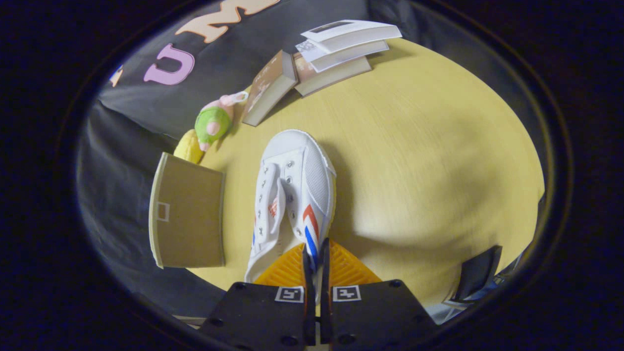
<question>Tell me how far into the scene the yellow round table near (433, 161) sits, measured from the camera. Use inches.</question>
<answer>The depth is 5.8 in.</answer>
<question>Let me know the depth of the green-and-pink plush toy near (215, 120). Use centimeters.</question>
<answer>The depth is 37.3 cm.</answer>
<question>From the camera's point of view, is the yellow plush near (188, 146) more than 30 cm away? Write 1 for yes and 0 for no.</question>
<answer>1</answer>
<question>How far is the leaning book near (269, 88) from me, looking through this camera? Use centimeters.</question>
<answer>Depth: 27.3 cm.</answer>
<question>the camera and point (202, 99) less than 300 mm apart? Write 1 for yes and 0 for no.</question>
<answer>0</answer>
